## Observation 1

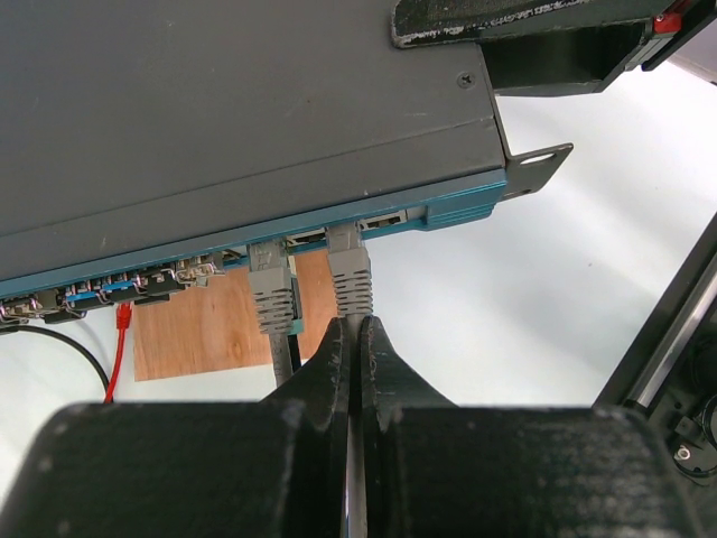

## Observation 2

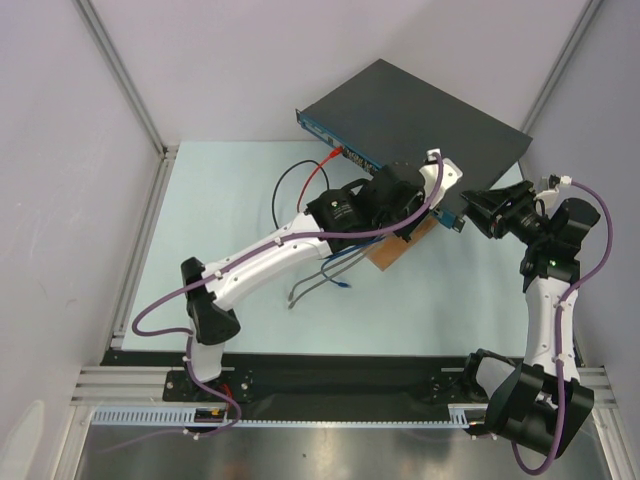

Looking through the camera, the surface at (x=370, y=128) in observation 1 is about 14.1cm away.
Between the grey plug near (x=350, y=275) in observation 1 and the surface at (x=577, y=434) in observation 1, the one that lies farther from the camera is the grey plug near (x=350, y=275) in observation 1.
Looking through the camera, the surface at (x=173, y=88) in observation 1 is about 15.3cm away.
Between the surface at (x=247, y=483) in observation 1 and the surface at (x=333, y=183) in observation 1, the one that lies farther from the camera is the surface at (x=333, y=183) in observation 1.
